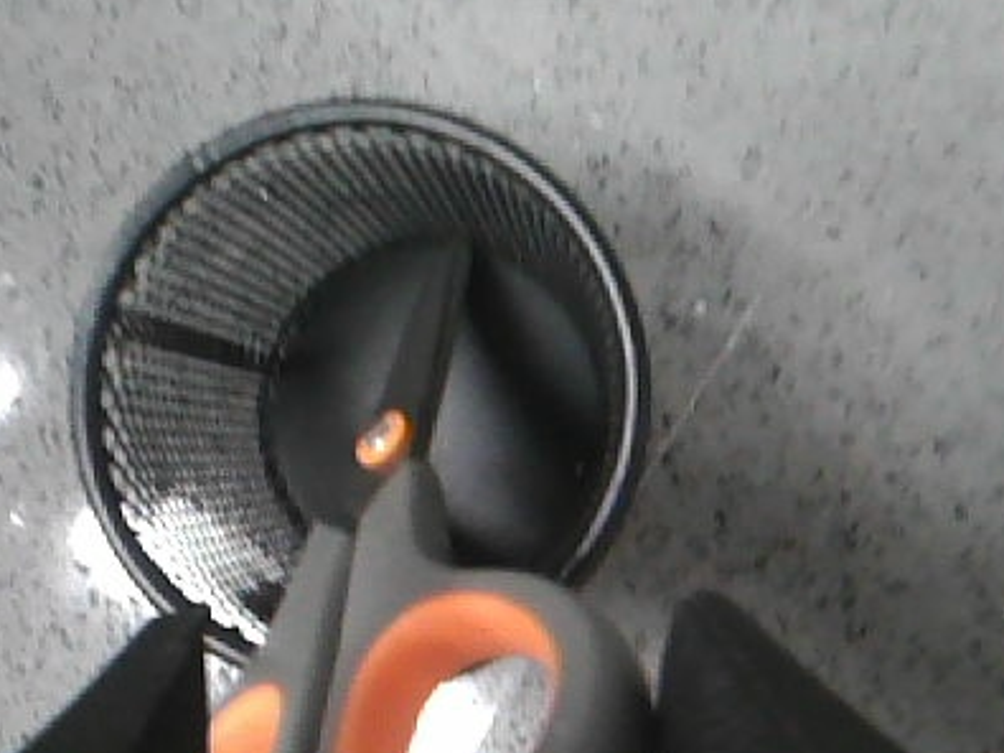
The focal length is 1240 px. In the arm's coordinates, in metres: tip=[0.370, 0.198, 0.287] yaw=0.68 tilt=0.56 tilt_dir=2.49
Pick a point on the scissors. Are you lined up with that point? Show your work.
Scissors: pixel (377, 619)
Where the gripper would land: (469, 683)
Offset right in the image ~ -0.011 m
Offset up in the image ~ 0.007 m
Image right, in the arm's axes = (cos(yaw), sin(yaw)) = (cos(0.68), sin(0.68)) = (0.778, 0.629)
Image up, in the arm's axes = (-sin(yaw), cos(yaw)) = (-0.629, 0.778)
Move = offset right * image right + offset up * image up = -0.011 * (0.778, 0.629) + 0.007 * (-0.629, 0.778) = (-0.013, -0.001) m
Target = tip + move = (0.370, 0.198) + (-0.013, -0.001) = (0.357, 0.197) m
Distance to move = sqrt((-0.013)**2 + (-0.001)**2) = 0.013 m
Lined up (within 0.02 m)? 0.013 < 0.02, so yes
